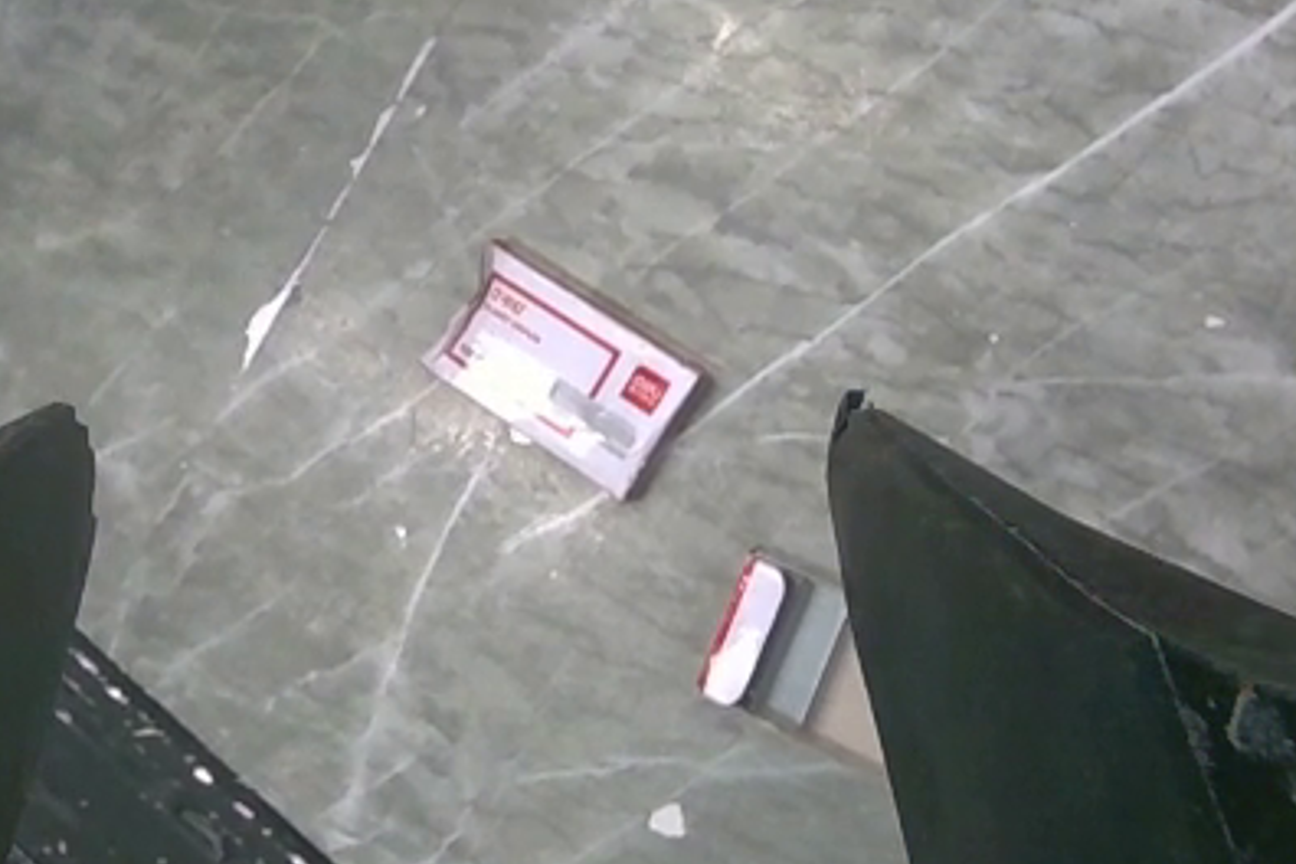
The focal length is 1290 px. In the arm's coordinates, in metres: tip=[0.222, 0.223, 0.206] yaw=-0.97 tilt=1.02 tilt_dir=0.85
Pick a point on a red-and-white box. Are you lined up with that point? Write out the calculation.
Red-and-white box: at (558, 361)
Where the gripper would land if it went straight down: (776, 416)
Error right in the image ≈ -0.054 m
Error up in the image ≈ 0.014 m
Image right, in the arm's axes = (cos(yaw), sin(yaw)) = (cos(-0.97), sin(-0.97)) = (0.565, -0.825)
Image up, in the arm's axes = (-sin(yaw), cos(yaw)) = (0.825, 0.565)
Move = error right × image right + error up × image up = -0.054 × (0.565, -0.825) + 0.014 × (0.825, 0.565) = (-0.019, 0.052) m
Target = tip + move = (0.222, 0.223) + (-0.019, 0.052) = (0.203, 0.275) m
Distance to move = √((-0.019)² + 0.052²) = 0.055 m
Lined up (within 0.02 m)? 0.055 ≥ 0.02, so no
